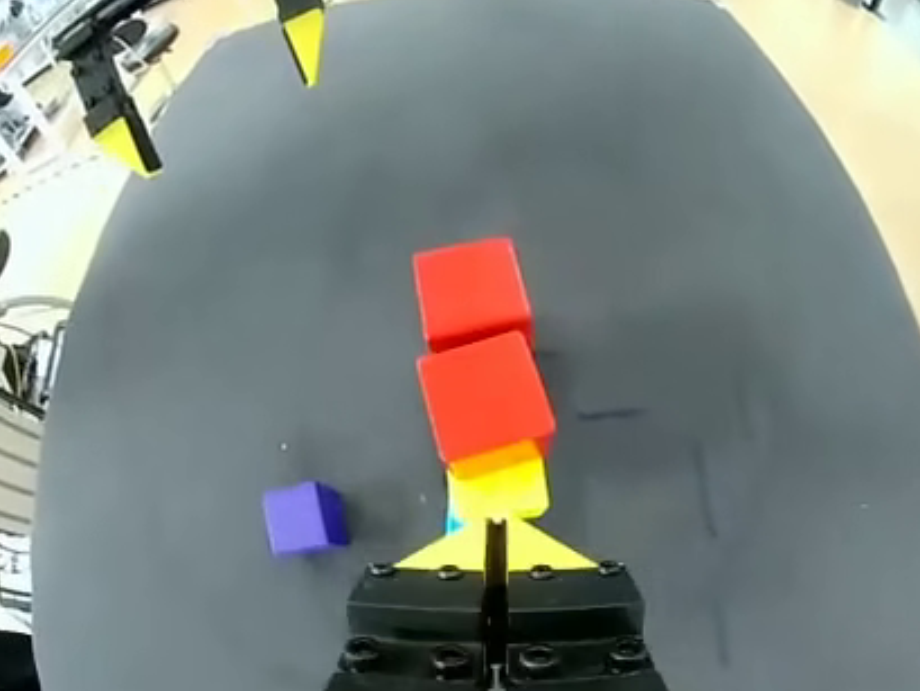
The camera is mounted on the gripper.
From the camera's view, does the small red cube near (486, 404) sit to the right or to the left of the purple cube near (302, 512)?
Right
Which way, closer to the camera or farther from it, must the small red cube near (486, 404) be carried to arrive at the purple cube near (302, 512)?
Farther
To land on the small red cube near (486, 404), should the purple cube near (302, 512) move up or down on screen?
Up
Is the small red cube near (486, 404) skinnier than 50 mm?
Yes
